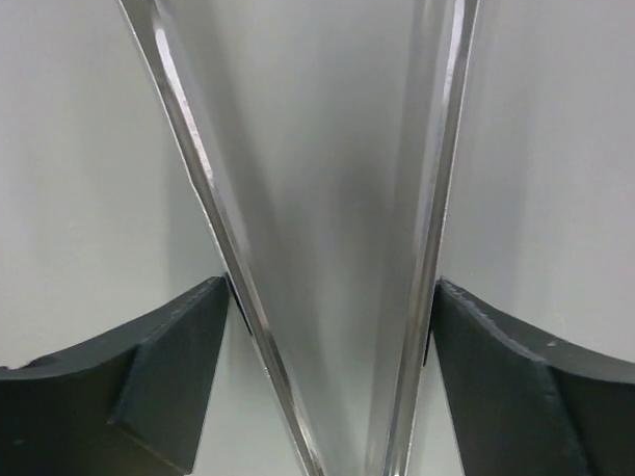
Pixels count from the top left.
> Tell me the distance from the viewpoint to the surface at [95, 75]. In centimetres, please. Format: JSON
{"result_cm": 14.5}
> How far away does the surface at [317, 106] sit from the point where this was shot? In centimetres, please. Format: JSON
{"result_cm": 14.4}
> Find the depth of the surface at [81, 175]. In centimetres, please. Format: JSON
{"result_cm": 14.9}
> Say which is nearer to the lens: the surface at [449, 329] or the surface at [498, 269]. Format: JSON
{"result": "surface at [449, 329]"}
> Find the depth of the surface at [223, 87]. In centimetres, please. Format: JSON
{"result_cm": 14.4}
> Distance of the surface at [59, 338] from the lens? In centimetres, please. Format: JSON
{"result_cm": 15.6}
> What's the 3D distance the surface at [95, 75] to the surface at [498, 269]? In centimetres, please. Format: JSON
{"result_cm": 16.2}
